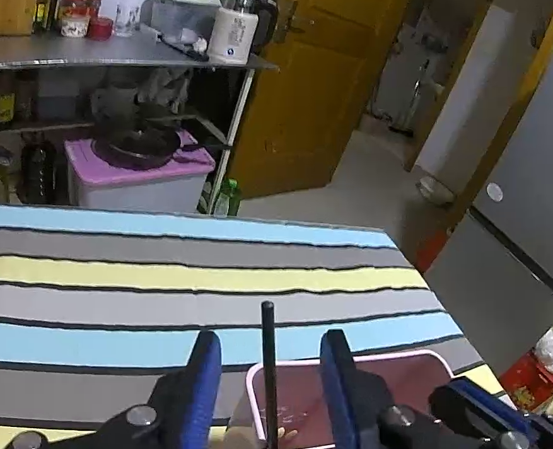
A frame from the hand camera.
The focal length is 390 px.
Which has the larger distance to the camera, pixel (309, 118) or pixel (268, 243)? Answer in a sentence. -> It would be pixel (309, 118).
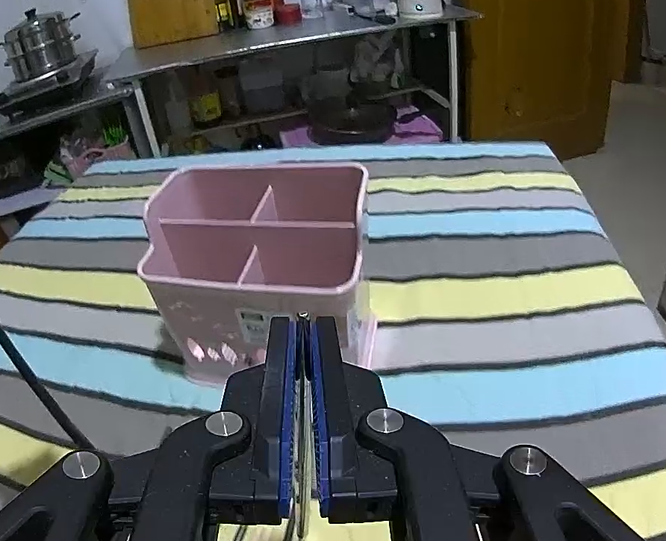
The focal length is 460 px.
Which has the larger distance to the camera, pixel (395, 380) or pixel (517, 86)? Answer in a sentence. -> It would be pixel (517, 86).
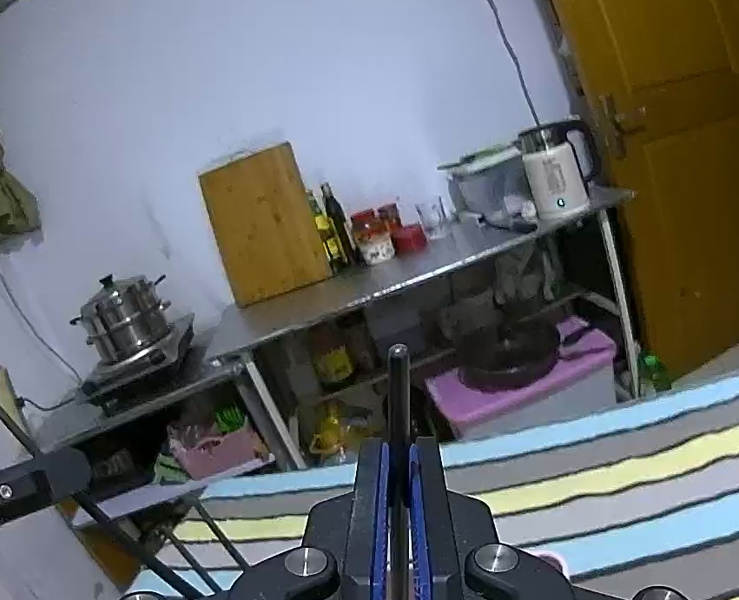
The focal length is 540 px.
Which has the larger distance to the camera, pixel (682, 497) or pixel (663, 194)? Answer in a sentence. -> It would be pixel (663, 194).
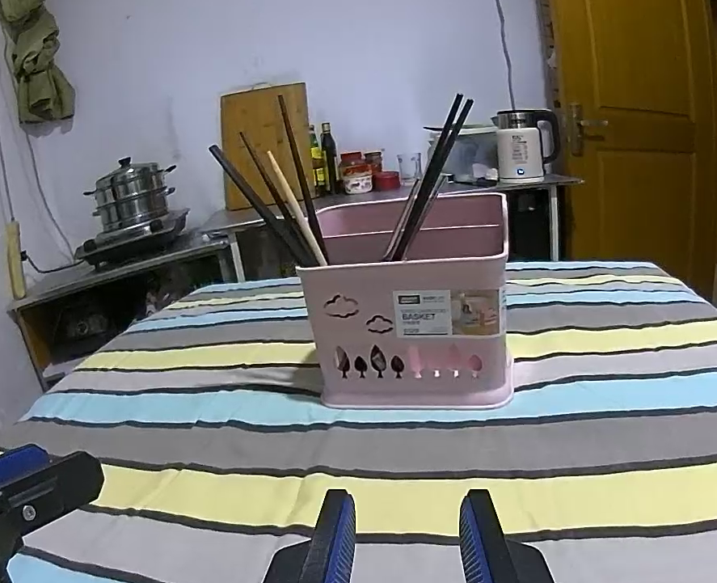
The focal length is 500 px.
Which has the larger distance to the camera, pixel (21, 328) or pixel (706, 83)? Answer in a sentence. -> It would be pixel (706, 83).
